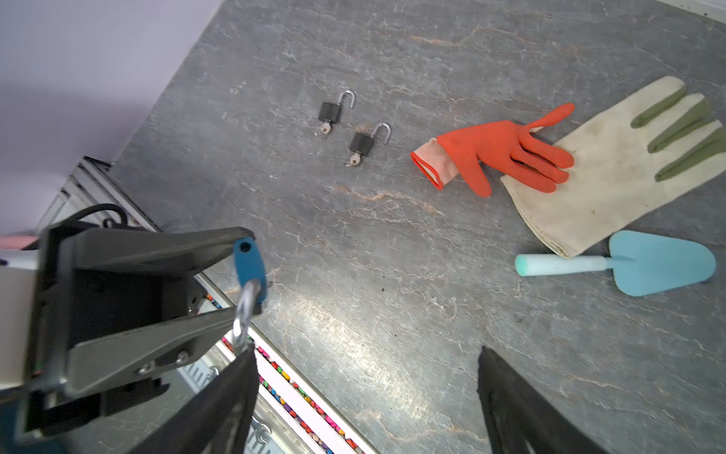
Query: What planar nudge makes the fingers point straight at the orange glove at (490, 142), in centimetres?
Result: 17.0 centimetres right, then 1.8 centimetres up
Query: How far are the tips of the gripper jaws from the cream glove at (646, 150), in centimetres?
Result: approximately 43.9 centimetres
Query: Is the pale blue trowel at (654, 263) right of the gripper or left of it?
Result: right
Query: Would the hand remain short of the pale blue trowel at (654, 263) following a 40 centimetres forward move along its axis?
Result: no
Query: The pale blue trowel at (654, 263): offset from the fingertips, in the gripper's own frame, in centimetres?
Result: 33.9 centimetres right, then 9.1 centimetres down, then 17.8 centimetres forward
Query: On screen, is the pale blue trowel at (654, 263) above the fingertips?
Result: yes
